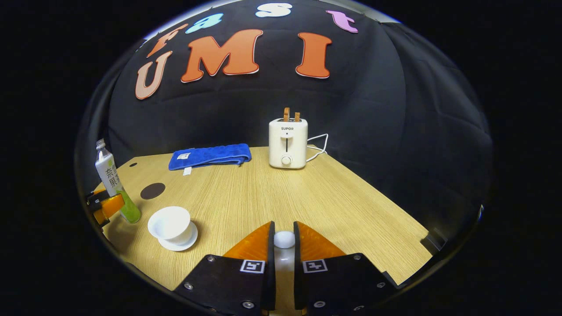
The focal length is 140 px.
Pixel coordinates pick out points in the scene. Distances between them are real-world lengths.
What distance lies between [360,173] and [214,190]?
741 mm

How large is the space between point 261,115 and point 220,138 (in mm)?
239

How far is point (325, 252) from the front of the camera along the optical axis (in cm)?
8.3

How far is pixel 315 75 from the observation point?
1.784 ft

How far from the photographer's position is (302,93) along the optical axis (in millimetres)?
593

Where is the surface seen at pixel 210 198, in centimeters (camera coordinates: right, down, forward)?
(-17.4, 10.1, 30.3)

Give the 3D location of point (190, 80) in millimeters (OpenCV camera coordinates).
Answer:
(-427, -432, 438)

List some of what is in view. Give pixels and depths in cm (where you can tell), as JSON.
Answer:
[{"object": "toaster", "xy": [287, 142], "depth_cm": 43.6}, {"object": "cup", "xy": [170, 224]}, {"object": "cloth", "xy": [210, 156], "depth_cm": 51.0}, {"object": "bottle", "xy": [110, 177]}, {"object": "table", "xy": [351, 206], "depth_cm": 26.9}, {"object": "lid", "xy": [284, 240], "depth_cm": 11.0}]

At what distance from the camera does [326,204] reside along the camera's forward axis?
285 mm

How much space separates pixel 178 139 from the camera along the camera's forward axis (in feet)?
1.90

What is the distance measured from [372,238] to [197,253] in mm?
291

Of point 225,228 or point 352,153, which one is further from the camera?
point 352,153

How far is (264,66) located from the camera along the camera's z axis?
1.595ft

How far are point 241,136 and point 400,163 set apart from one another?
0.87m

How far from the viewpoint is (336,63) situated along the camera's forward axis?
0.51 metres

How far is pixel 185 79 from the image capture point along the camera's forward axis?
42.9cm

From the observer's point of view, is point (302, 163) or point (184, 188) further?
point (302, 163)
